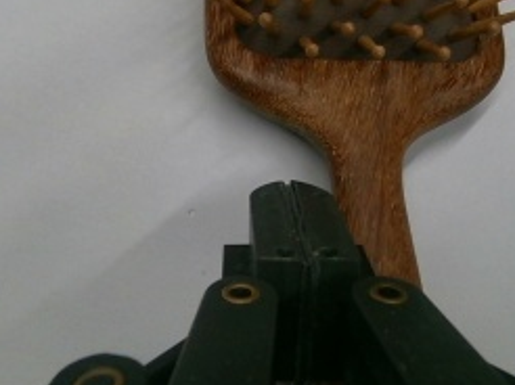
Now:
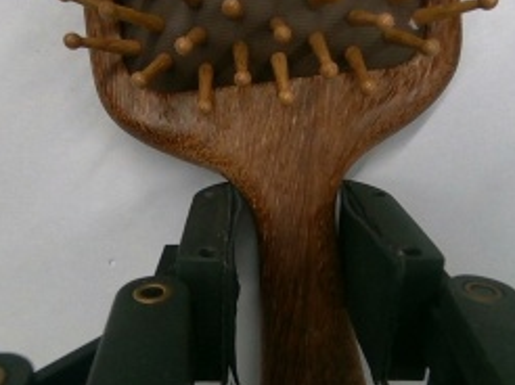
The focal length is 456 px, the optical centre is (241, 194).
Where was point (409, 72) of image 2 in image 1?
[465, 67]
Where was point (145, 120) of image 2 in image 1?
[247, 74]
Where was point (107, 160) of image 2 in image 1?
[197, 125]
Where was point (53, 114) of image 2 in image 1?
[154, 84]
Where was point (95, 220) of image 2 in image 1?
[179, 174]
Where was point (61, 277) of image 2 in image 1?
[140, 220]
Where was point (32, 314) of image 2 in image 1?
[105, 253]
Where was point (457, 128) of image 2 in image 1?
[499, 133]
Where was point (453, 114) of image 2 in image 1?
[495, 121]
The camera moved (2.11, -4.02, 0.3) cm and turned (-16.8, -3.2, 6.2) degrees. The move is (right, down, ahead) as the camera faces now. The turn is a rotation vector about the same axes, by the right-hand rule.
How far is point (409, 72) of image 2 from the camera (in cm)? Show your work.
Same point in image 1: (465, 67)
Lens distortion: small
Corrected for the turn = (465, 67) rotated by (16.8, 3.2, -6.2) degrees = (509, -134)
Disparity in y = -134 - 72 = -206 px
Pixels from centre = -134 - 194 = -328 px
Depth = (focal length * move down - pixels from centre * move ahead) / disparity = (456 * (-4.02) - (-328) * 0.3) / (-206) = (-1833.12 - (-98.4)) / (-206) = -1734.72 / (-206) = 8.4 cm
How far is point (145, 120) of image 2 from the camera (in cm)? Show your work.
Same point in image 1: (247, 74)
Lens distortion: small
Corrected for the turn = (247, 74) rotated by (16.8, 3.2, -6.2) degrees = (252, -87)
Disparity in y = -87 - 120 = -207 px
Pixels from centre = -87 - 194 = -281 px
Depth = (focal length * move down - pixels from centre * move ahead) / disparity = (456 * (-4.02) - (-281) * 0.3) / (-207) = (-1833.12 - (-84.3)) / (-207) = -1748.82 / (-207) = 8.4 cm
